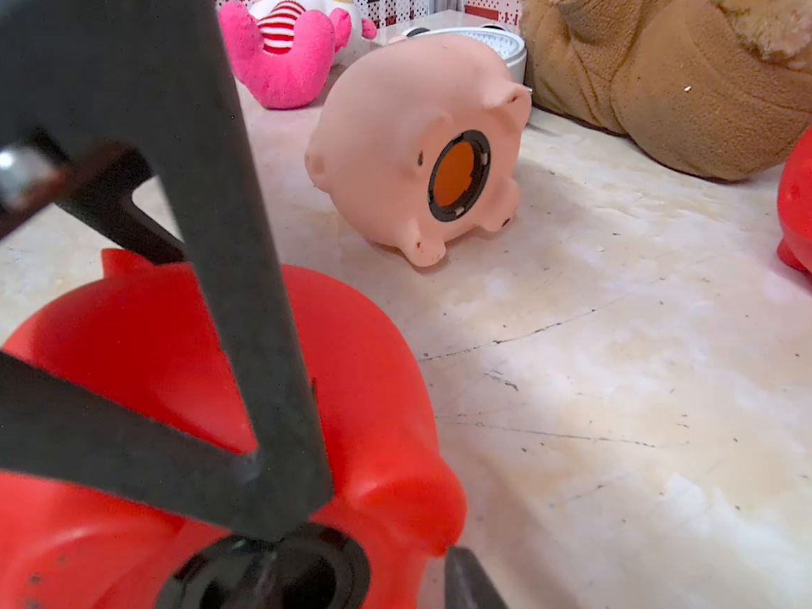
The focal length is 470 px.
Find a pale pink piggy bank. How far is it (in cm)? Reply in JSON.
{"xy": [415, 142], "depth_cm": 21.0}
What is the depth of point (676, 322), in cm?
23.2
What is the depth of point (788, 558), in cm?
15.5
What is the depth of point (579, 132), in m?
0.383
